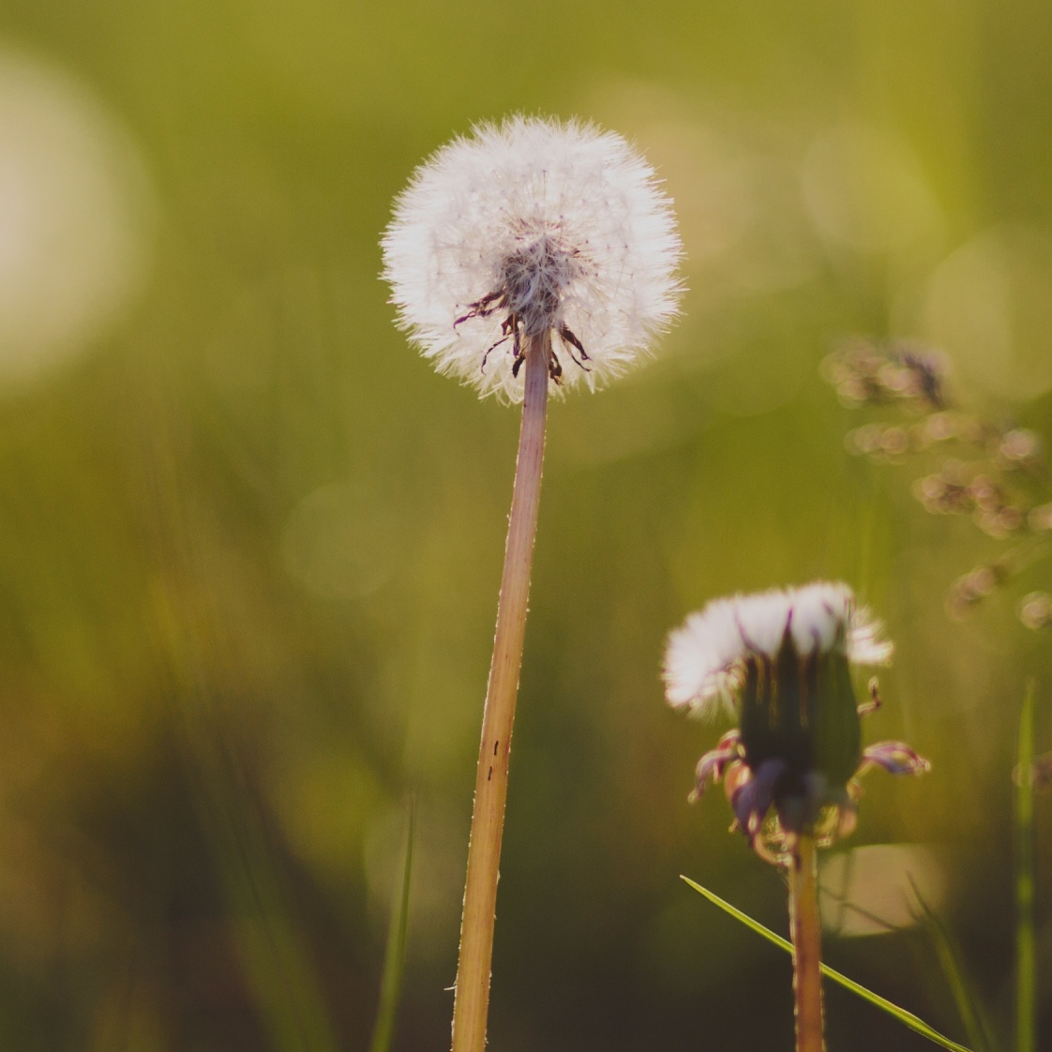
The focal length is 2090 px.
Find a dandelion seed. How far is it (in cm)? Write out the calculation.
Location: (533, 254)
Edge pixels: (384, 266), (678, 242)
Size in pixels = sqrt((678 - 384)^2 + (266 - 242)^2) = 295 px
True size: about 4.1 cm
Depth = focal length * true size / size in pixels = 2090 * 4.1 / 295 = 29.0 cm
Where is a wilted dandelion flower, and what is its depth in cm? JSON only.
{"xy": [789, 826], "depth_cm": 26.9}
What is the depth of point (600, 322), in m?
0.289
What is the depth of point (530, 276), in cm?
28.4
